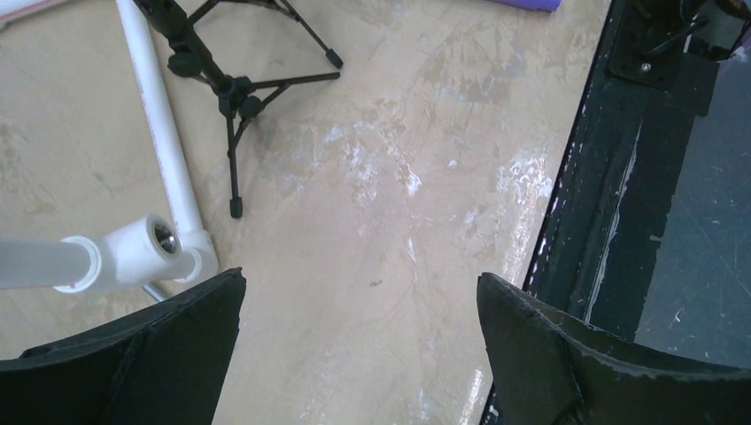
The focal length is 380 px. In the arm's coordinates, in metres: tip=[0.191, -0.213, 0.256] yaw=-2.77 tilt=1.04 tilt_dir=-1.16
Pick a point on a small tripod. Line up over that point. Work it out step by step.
Small tripod: pixel (191, 64)
Where the gripper would land: (388, 287)
Gap right in the image ≈ -0.132 m
Gap up in the image ≈ 0.154 m
Image right, in the arm's axes = (cos(yaw), sin(yaw)) = (cos(-2.77), sin(-2.77)) = (-0.932, -0.363)
Image up, in the arm's axes = (-sin(yaw), cos(yaw)) = (0.363, -0.932)
Move = gap right × image right + gap up × image up = -0.132 × (-0.932, -0.363) + 0.154 × (0.363, -0.932) = (0.179, -0.096) m
New position = tip + move = (0.191, -0.213) + (0.179, -0.096) = (0.370, -0.309) m
Length of the move = √(0.179² + (-0.096)²) = 0.203 m
Already lined up (within 0.02 m)? 0.203 ≥ 0.02, so no
